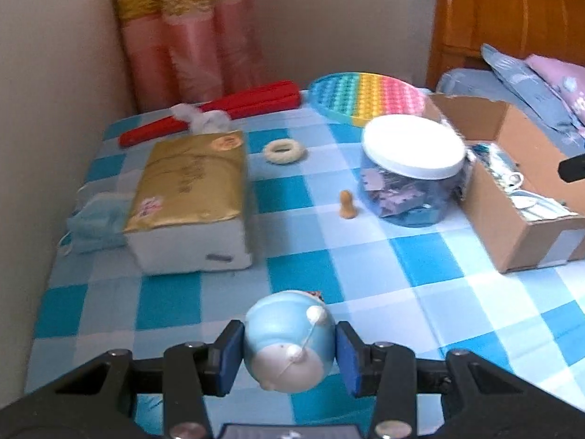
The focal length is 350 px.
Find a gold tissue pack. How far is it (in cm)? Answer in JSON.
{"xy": [188, 184], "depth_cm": 27.6}
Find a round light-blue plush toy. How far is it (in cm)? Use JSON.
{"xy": [288, 341], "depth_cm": 13.3}
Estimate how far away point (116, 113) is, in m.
0.532
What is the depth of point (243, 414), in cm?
20.8
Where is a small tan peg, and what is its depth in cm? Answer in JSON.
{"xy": [347, 205], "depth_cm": 32.3}
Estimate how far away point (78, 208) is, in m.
0.361
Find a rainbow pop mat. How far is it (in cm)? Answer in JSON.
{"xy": [365, 94], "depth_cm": 51.6}
